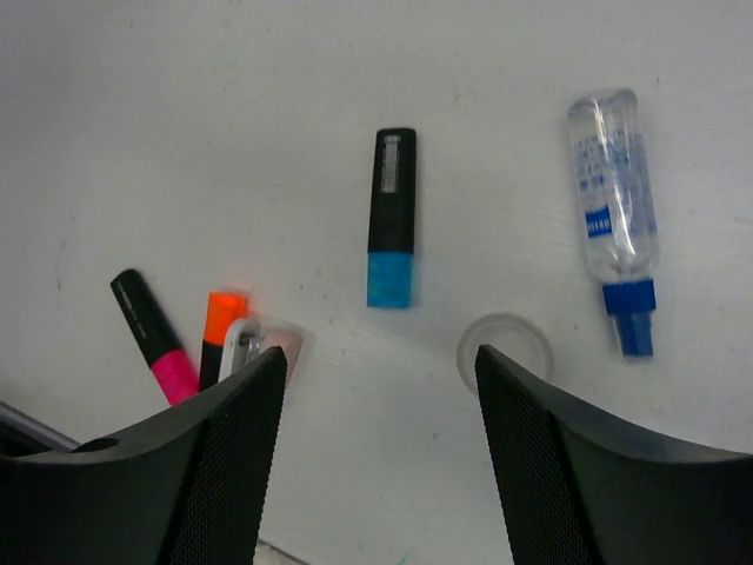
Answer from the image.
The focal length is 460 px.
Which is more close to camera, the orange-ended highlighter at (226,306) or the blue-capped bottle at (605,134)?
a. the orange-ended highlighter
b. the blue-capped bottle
b.
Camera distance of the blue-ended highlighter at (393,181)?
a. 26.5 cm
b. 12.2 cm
a.
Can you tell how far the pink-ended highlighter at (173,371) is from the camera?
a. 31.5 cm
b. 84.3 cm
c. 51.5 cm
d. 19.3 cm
a.
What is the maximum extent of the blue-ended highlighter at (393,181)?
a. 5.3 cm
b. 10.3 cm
b.
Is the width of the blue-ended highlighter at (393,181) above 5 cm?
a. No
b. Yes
a.
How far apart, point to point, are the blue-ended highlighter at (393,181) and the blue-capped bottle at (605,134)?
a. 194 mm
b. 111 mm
b.
